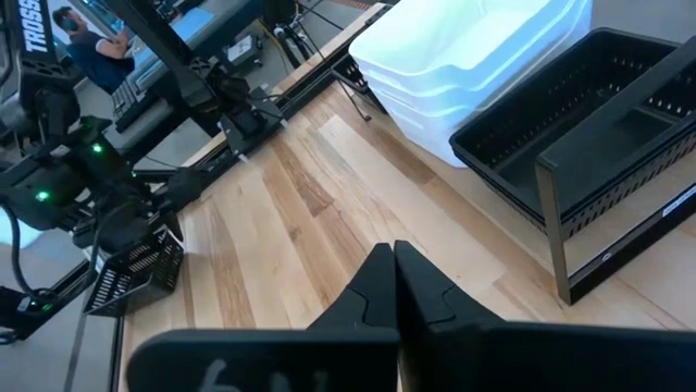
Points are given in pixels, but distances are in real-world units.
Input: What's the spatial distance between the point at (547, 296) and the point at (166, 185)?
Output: 546 mm
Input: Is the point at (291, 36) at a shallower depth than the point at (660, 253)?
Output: nope
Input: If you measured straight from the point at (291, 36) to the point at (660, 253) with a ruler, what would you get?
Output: 1646 mm
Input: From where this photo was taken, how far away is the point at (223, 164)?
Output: 742 mm
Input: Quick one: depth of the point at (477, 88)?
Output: 299 mm
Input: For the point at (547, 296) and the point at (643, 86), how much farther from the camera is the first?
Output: 133 mm
